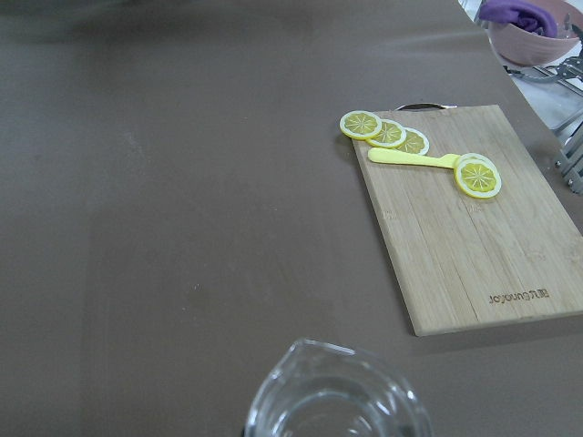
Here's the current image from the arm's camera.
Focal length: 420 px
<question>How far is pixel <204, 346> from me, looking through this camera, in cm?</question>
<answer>41.8cm</answer>
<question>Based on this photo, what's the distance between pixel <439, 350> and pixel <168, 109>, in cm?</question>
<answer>47.8cm</answer>
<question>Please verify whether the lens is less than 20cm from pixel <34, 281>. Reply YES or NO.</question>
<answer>NO</answer>
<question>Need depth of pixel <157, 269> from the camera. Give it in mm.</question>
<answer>463mm</answer>
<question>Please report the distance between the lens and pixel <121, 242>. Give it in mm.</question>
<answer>479mm</answer>
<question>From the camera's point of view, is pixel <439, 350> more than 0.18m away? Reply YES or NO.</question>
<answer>YES</answer>
